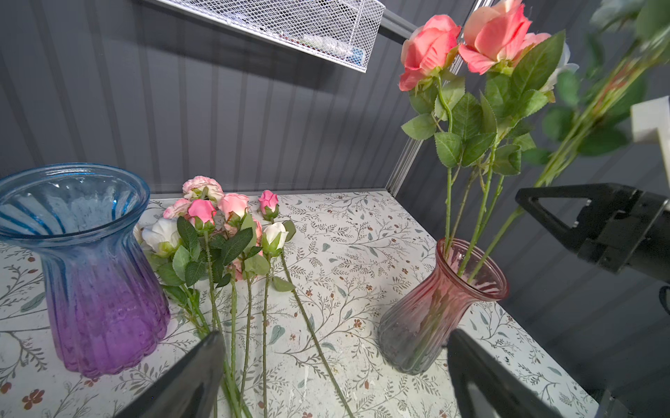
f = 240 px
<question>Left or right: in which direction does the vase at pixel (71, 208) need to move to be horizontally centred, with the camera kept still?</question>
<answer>right</answer>
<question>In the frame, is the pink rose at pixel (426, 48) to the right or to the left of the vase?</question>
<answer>right</answer>
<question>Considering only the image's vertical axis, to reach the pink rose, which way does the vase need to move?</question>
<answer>up</answer>
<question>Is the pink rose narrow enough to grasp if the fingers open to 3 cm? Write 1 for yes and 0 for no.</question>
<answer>0</answer>
